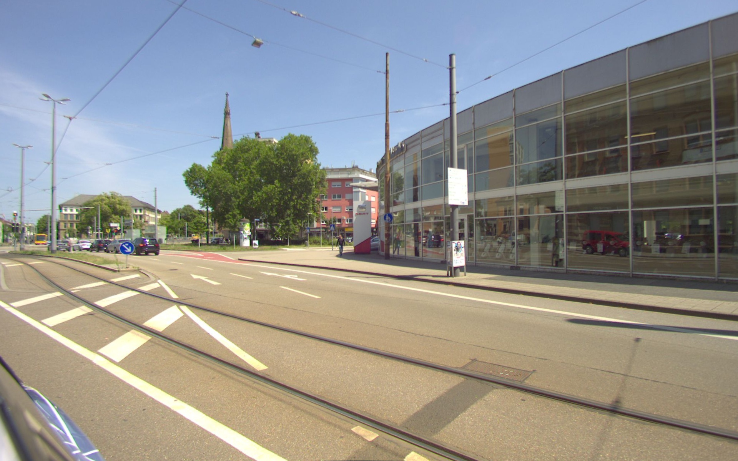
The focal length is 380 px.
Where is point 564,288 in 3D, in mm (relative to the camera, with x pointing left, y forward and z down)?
(-5195, 9876, 1484)

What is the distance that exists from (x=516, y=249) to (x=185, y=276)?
44.9 ft

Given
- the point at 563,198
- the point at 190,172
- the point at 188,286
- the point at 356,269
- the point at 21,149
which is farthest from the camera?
the point at 190,172

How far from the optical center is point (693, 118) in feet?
51.1

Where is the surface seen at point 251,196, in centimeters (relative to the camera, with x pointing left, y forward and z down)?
(1824, 6264, -524)

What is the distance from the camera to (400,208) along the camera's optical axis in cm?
2396

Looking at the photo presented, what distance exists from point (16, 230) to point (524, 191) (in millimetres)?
56908

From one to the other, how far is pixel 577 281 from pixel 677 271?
2.99 metres

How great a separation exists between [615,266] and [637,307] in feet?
17.9

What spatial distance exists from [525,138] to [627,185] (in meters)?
4.44

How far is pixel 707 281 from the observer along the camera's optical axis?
10.1 metres

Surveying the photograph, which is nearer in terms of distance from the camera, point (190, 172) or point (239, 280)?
point (239, 280)

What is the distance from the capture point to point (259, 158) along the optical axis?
231 ft

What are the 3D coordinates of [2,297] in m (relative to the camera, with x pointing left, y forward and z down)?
(9.29, 9.87, 1.72)

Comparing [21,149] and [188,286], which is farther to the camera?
[21,149]

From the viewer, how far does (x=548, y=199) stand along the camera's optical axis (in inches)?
607

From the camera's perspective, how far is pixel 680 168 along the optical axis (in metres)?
11.0

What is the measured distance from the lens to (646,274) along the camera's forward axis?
38.3 feet

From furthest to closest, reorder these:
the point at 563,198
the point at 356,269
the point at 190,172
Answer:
1. the point at 190,172
2. the point at 356,269
3. the point at 563,198

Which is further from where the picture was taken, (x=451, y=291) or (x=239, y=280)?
(x=239, y=280)

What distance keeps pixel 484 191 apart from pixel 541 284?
22.9 feet

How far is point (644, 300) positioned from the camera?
7973 mm

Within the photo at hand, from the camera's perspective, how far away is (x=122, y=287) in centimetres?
1167
